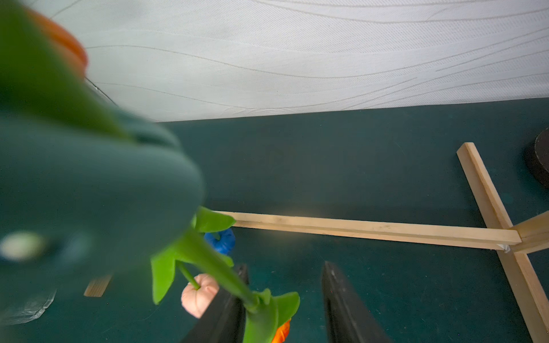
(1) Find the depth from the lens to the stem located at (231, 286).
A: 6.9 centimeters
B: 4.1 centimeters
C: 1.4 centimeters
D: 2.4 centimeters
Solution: A
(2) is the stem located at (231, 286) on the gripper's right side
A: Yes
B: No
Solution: B
